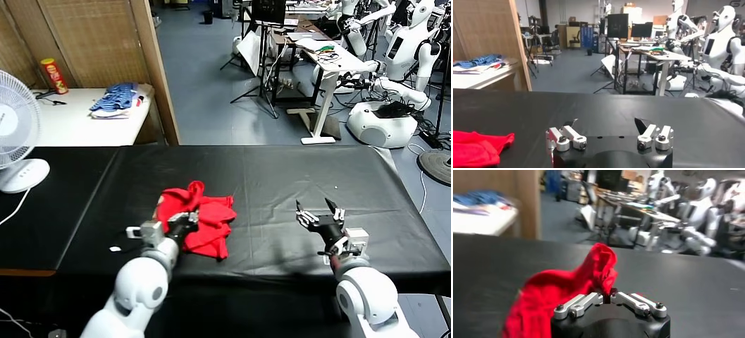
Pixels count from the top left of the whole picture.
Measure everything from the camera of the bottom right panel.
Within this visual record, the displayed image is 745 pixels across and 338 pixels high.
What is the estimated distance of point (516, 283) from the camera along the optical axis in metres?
0.353

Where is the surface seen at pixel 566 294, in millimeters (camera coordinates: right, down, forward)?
(-67, 82, 304)

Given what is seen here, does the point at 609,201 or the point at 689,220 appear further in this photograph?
the point at 609,201

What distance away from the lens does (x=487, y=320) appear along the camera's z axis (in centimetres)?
25.8

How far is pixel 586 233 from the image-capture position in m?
3.064

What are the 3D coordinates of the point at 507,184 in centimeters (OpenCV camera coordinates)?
(-71.1, -53.8, 114.7)

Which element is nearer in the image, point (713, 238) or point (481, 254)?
point (481, 254)

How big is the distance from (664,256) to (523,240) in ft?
1.903

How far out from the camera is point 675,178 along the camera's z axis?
708.3 cm

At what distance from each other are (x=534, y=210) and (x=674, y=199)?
7.893ft

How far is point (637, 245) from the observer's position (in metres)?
2.896

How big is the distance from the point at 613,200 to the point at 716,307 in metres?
2.301

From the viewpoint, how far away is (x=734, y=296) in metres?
0.483

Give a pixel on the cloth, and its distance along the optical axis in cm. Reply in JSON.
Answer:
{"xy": [569, 286], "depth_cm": 31.0}

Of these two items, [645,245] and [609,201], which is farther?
[645,245]

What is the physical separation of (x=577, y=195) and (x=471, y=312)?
239.88 inches

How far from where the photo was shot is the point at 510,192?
1179mm

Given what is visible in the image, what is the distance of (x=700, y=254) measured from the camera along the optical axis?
70.88 inches
